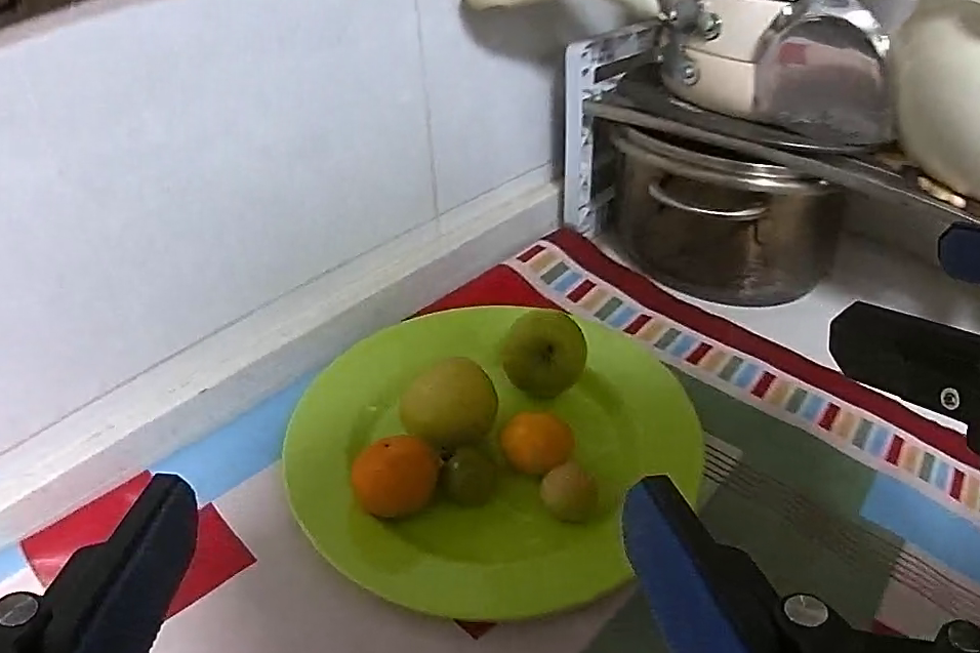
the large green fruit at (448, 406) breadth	0.049m
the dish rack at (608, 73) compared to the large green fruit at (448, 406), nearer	the large green fruit
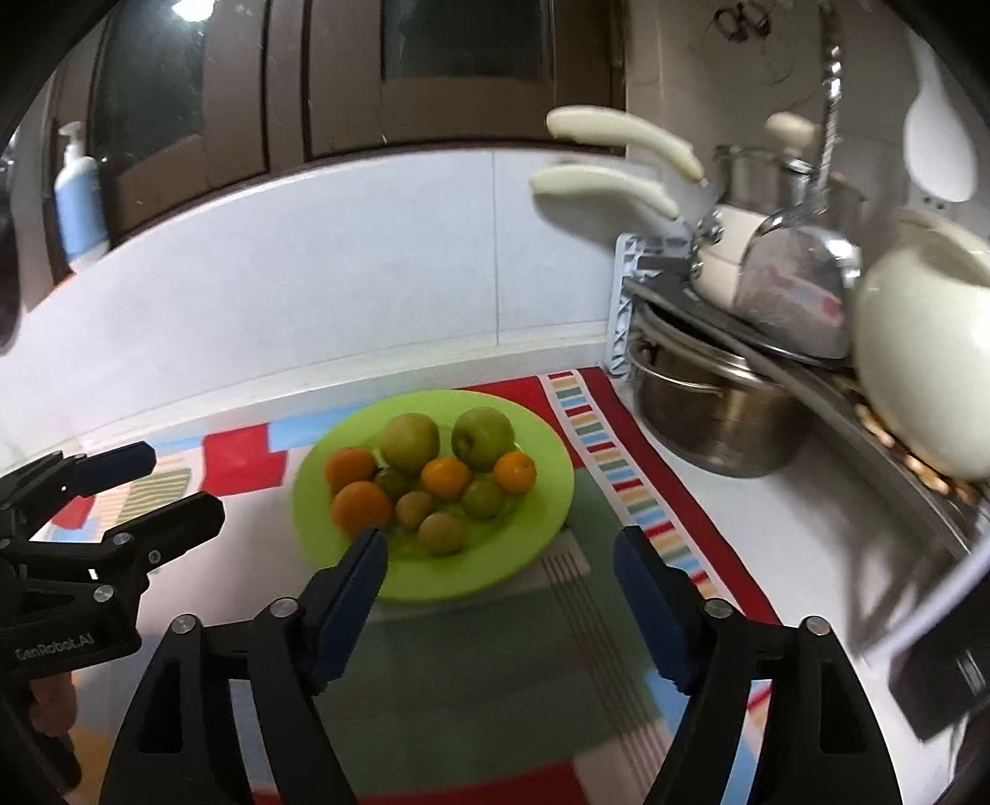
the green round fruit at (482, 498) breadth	0.027m
